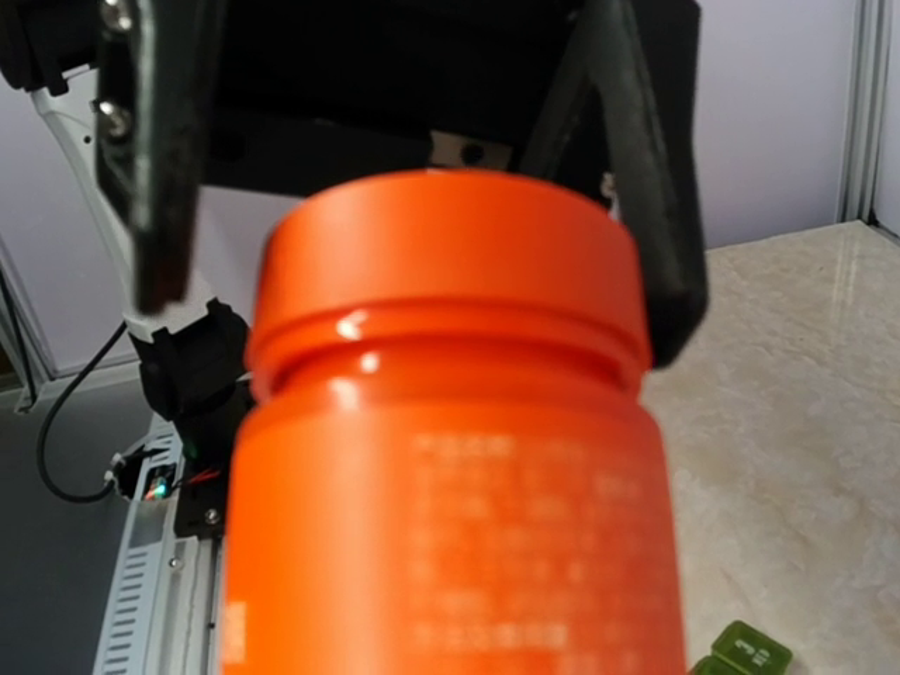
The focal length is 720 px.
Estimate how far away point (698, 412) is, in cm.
57.2
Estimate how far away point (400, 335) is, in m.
0.066
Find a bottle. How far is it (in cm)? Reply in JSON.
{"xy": [447, 506], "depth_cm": 5.8}
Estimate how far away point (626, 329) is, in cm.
7.3
